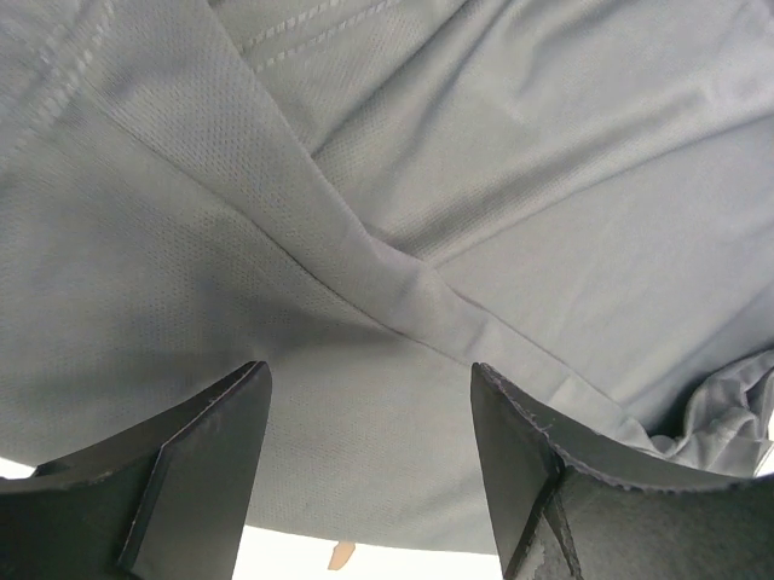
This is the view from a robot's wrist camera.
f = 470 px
The z-distance from the camera to the grey cloth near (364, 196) is 16.1 cm.
The left/right displacement of the grey cloth relative to the tool tip is 0.2 cm left.
